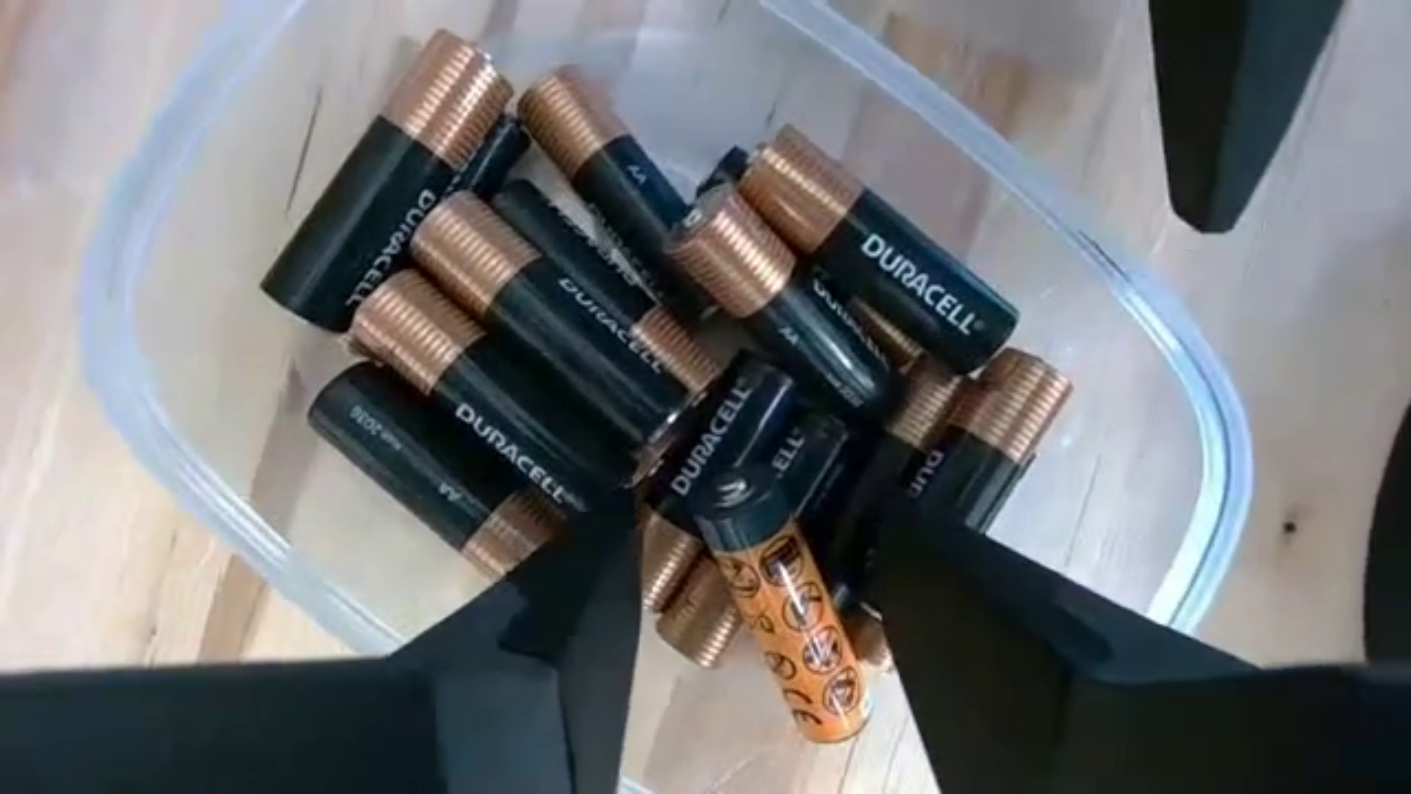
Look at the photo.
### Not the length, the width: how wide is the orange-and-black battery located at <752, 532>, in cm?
1.3

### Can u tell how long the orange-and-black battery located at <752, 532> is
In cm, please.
4.6

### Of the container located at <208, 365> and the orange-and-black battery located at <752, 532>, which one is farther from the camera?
container

